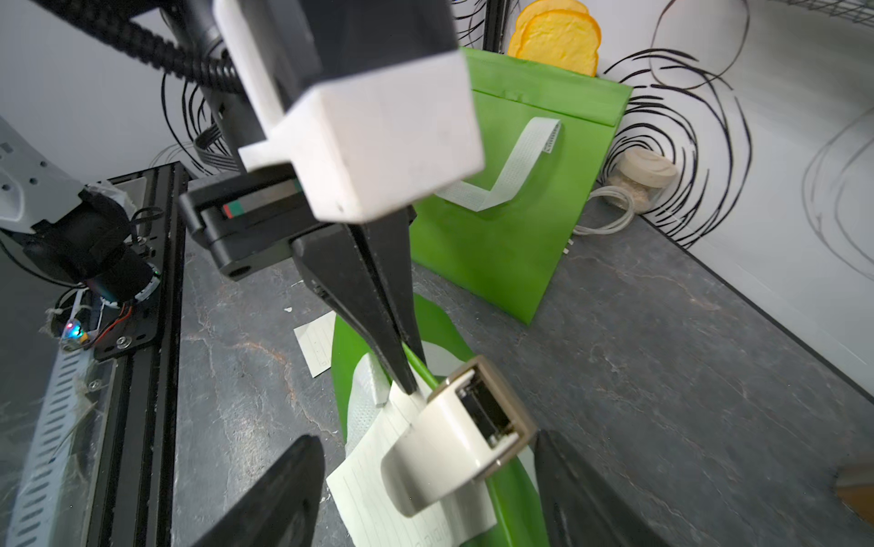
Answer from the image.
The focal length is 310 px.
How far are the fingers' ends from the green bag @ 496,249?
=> approx. 0.280 m
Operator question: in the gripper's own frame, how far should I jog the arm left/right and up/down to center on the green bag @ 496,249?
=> 0.076 m right, 0.048 m down
